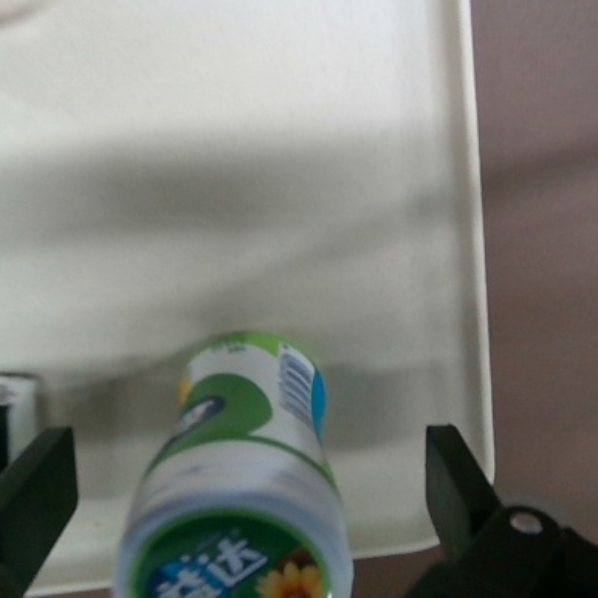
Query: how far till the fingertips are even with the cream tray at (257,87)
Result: Something like 4.1 cm.
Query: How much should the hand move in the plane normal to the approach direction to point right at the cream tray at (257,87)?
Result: It's 0.1 cm left and 9.2 cm up.
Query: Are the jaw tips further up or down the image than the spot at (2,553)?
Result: In the image, the jaw tips appear further up.
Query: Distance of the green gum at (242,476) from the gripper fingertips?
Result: Around 2.5 cm, I'd say.
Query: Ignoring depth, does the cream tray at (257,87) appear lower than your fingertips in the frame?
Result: No.
